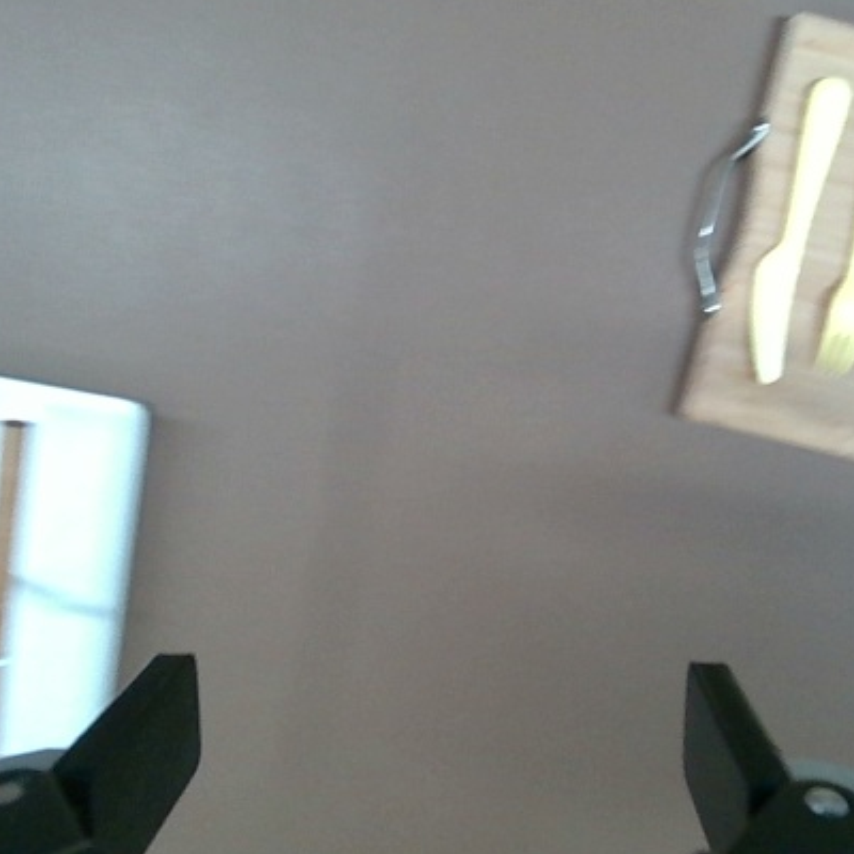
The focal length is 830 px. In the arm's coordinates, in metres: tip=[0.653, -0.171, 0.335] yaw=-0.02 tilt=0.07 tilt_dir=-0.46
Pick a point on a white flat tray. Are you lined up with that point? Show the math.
White flat tray: at (73, 494)
Spot straight below the gripper: (445, 434)
Offset right in the image ≈ -0.221 m
Offset up in the image ≈ -0.029 m
Image right, in the arm's axes = (cos(yaw), sin(yaw)) = (cos(-0.02), sin(-0.02)) = (1.000, -0.020)
Image up, in the arm's axes = (-sin(yaw), cos(yaw)) = (0.020, 1.000)
Move = offset right * image right + offset up * image up = -0.221 * (1.000, -0.020) + (-0.029) * (0.020, 1.000) = (-0.222, -0.025) m
Target = tip + move = (0.653, -0.171) + (-0.222, -0.025) = (0.431, -0.196) m
Distance to move = sqrt((-0.222)^2 + (-0.025)^2) = 0.223 m
Lined up (within 0.02 m)? 0.223 >= 0.02, so no
